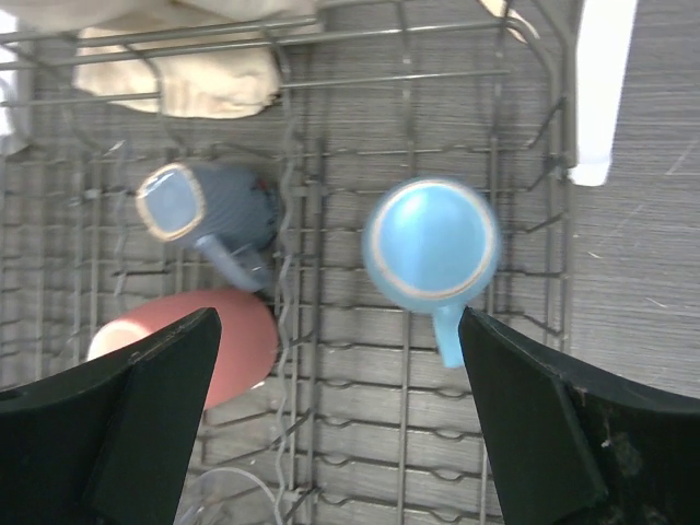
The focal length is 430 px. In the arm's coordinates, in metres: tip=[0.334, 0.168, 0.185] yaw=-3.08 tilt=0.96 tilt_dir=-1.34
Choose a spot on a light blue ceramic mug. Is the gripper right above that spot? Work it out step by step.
Light blue ceramic mug: pixel (431, 237)
Spot straight below the gripper: (396, 306)
Error right in the picture ≈ 0.029 m
Error up in the picture ≈ 0.034 m
Picture right, in the arm's axes = (cos(yaw), sin(yaw)) = (cos(-3.08), sin(-3.08)) = (-0.998, -0.062)
Picture up, in the arm's axes = (-sin(yaw), cos(yaw)) = (0.062, -0.998)
Move = error right * picture right + error up * picture up = 0.029 * (-0.998, -0.062) + 0.034 * (0.062, -0.998) = (-0.027, -0.036) m
Target = tip + move = (0.334, 0.168) + (-0.027, -0.036) = (0.307, 0.132) m
Length of the move = sqrt((-0.027)^2 + (-0.036)^2) = 0.045 m
Lined up (within 0.02 m)? 0.045 >= 0.02, so no
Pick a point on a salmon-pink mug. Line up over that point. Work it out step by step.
Salmon-pink mug: pixel (248, 333)
Spot straight below the gripper: (396, 306)
Error right in the picture ≈ -0.093 m
Error up in the picture ≈ -0.017 m
Picture right, in the arm's axes = (cos(yaw), sin(yaw)) = (cos(-3.08), sin(-3.08)) = (-0.998, -0.062)
Picture up, in the arm's axes = (-sin(yaw), cos(yaw)) = (0.062, -0.998)
Move = error right * picture right + error up * picture up = -0.093 * (-0.998, -0.062) + (-0.017) * (0.062, -0.998) = (0.092, 0.023) m
Target = tip + move = (0.334, 0.168) + (0.092, 0.023) = (0.426, 0.191) m
Length of the move = sqrt(0.092^2 + 0.023^2) = 0.095 m
Lined up before the move (within 0.02 m)? 0.095 >= 0.02, so no
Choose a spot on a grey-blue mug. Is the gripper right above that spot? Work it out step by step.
Grey-blue mug: pixel (214, 208)
Spot straight below the gripper: (396, 306)
Error right in the picture ≈ -0.098 m
Error up in the picture ≈ 0.059 m
Picture right, in the arm's axes = (cos(yaw), sin(yaw)) = (cos(-3.08), sin(-3.08)) = (-0.998, -0.062)
Picture up, in the arm's axes = (-sin(yaw), cos(yaw)) = (0.062, -0.998)
Move = error right * picture right + error up * picture up = -0.098 * (-0.998, -0.062) + 0.059 * (0.062, -0.998) = (0.101, -0.053) m
Target = tip + move = (0.334, 0.168) + (0.101, -0.053) = (0.435, 0.115) m
Length of the move = sqrt(0.101^2 + (-0.053)^2) = 0.114 m
Lined up (within 0.02 m)? 0.114 >= 0.02, so no
